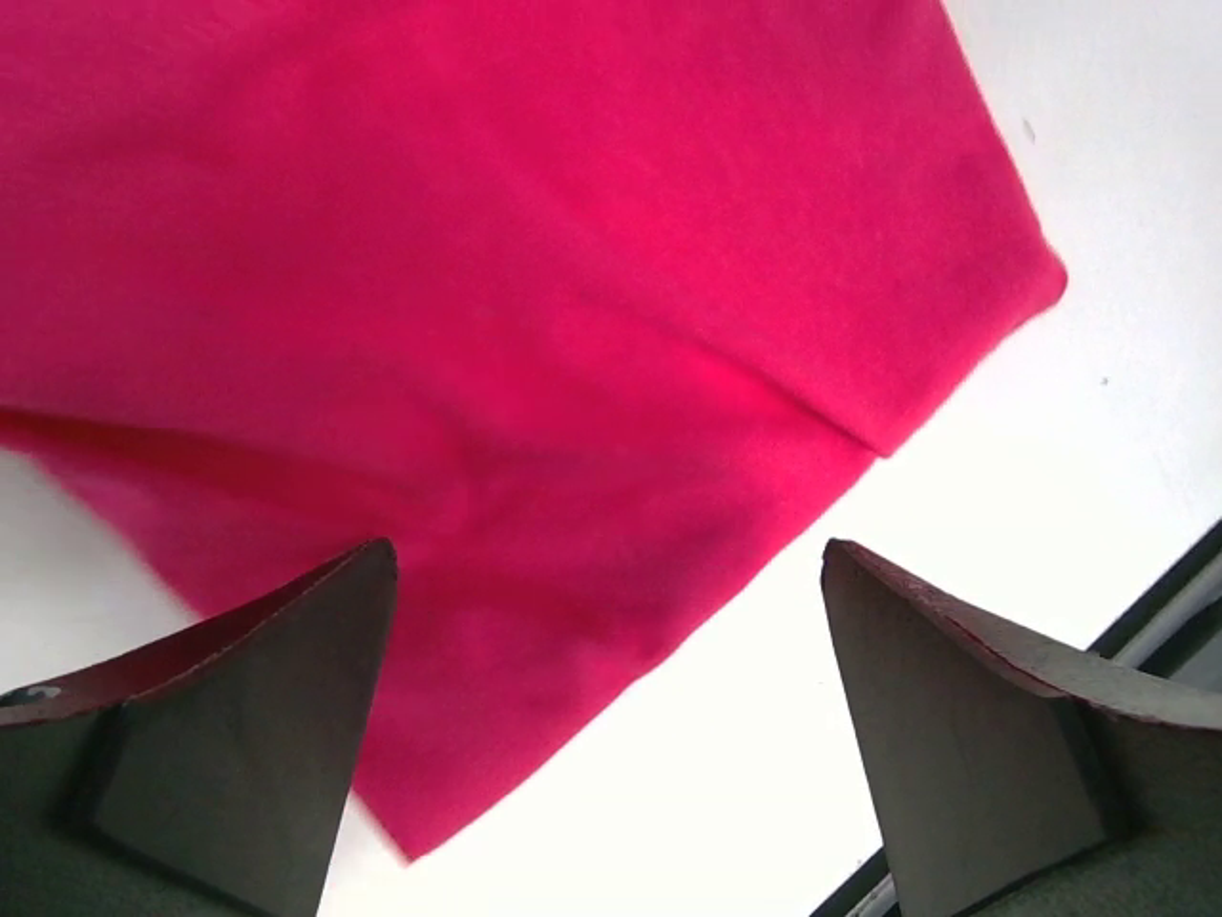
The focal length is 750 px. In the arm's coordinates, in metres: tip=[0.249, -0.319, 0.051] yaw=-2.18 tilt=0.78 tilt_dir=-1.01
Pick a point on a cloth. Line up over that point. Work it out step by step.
Cloth: at (558, 295)
Spot straight below the gripper: (573, 549)
Gap right in the image ~ -0.003 m
Gap up in the image ~ 0.055 m
Image right, in the arm's axes = (cos(yaw), sin(yaw)) = (cos(-2.18), sin(-2.18)) = (-0.572, -0.820)
Image up, in the arm's axes = (-sin(yaw), cos(yaw)) = (0.820, -0.572)
Move = gap right * image right + gap up * image up = -0.003 * (-0.572, -0.820) + 0.055 * (0.820, -0.572) = (0.047, -0.029) m
New position = tip + move = (0.249, -0.319) + (0.047, -0.029) = (0.296, -0.348) m
Distance to move = sqrt(0.047**2 + (-0.029)**2) = 0.055 m
Lined up to begin with (within 0.02 m)? 0.055 >= 0.02, so no
